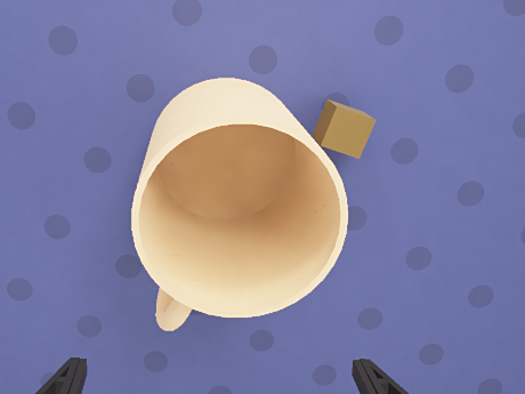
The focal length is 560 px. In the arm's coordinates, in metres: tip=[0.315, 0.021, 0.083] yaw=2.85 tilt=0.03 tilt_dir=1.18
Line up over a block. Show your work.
Block: pixel (342, 129)
Where the gripper would land: (206, 187)
Error right in the image ≈ 0.075 m
Error up in the image ≈ 0.040 m
Image right, in the arm's axes = (cos(yaw), sin(yaw)) = (cos(2.85), sin(2.85)) = (-0.958, 0.287)
Image up, in the arm's axes = (-sin(yaw), cos(yaw)) = (-0.287, -0.958)
Move = error right × image right + error up × image up = 0.075 × (-0.958, 0.287) + 0.040 × (-0.287, -0.958) = (-0.083, -0.017) m
New position = tip + move = (0.315, 0.021) + (-0.083, -0.017) = (0.232, 0.004) m
Distance to move = √((-0.083)² + (-0.017)²) = 0.085 m
Lined up to begin with (within 0.02 m)? 0.085 ≥ 0.02, so no
